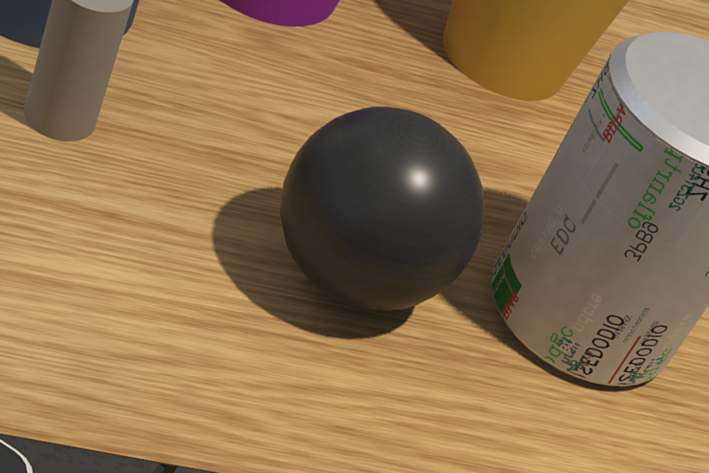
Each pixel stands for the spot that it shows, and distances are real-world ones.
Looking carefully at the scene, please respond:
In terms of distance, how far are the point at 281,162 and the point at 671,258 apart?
0.158 meters

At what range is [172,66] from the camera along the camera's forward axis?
622 mm

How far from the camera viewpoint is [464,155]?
532 mm

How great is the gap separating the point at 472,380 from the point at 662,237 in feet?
0.275

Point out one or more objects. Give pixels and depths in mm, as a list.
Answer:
- ball (382, 208): 509 mm

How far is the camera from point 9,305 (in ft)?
1.645

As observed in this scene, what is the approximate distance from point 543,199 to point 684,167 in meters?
0.065

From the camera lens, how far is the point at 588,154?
0.526 meters

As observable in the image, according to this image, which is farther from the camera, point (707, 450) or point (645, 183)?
point (707, 450)

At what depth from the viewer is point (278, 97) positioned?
63.2 centimetres

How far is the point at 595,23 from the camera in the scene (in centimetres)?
66.2

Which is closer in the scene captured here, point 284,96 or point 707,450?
point 707,450

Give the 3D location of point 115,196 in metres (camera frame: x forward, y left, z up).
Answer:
(0.556, 0.084, 0.014)

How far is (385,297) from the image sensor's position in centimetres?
52.6

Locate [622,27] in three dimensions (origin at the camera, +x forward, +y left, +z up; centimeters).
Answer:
(77.0, -13.1, 10.2)

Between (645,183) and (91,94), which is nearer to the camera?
(645,183)

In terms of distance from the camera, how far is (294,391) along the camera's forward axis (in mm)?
517

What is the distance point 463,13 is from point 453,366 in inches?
7.49
